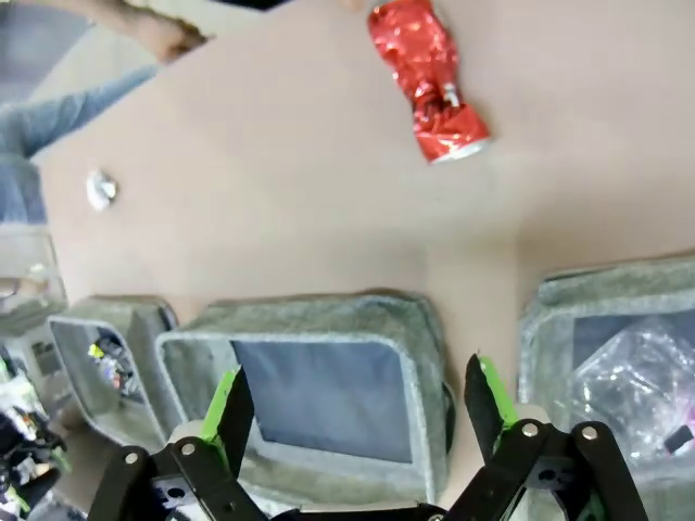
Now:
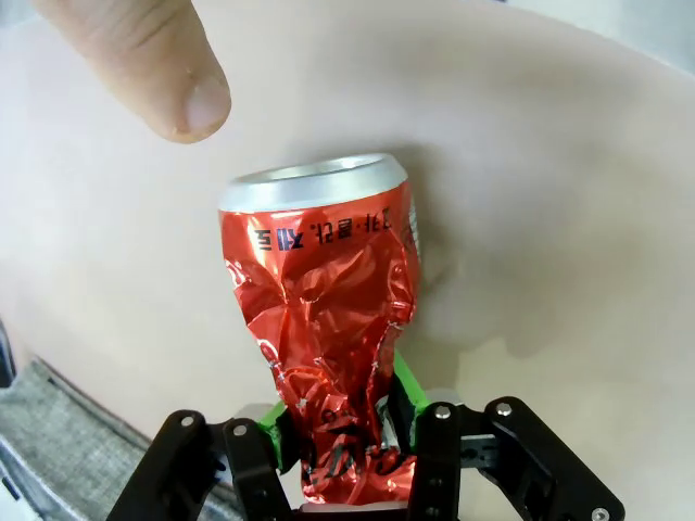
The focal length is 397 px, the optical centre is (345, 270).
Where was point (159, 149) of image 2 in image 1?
[296, 81]
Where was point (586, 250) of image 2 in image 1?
[496, 22]
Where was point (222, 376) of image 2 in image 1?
[366, 184]
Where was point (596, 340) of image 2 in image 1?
[528, 54]
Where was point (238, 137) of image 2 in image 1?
[337, 55]
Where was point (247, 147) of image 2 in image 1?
[343, 57]
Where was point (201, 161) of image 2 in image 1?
[322, 74]
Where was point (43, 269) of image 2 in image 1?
[219, 211]
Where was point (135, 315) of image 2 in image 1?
[301, 185]
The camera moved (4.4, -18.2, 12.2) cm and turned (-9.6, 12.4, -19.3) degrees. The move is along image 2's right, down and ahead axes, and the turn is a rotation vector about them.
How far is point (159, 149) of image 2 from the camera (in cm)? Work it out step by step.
Match in image 1: (296, 81)
Lens distortion: too large to triangulate
Estimated depth ≈ 16.4 cm
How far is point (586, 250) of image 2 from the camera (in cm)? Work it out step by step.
Match in image 1: (496, 22)
Lens distortion: too large to triangulate
Estimated depth ≈ 11.7 cm
